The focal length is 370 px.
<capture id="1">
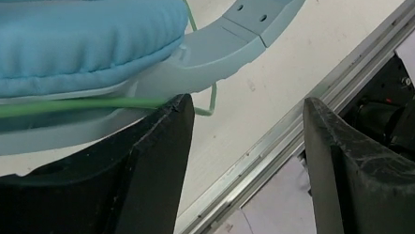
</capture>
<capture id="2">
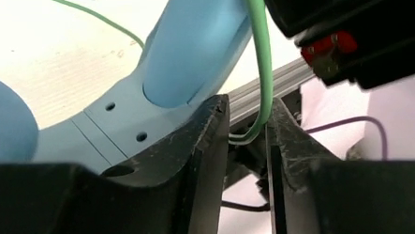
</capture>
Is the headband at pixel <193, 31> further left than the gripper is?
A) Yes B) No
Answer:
A)
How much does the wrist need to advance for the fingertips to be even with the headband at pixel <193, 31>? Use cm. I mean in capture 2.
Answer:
1.3 centimeters
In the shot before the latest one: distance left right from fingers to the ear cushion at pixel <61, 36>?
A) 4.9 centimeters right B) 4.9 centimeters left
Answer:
B)
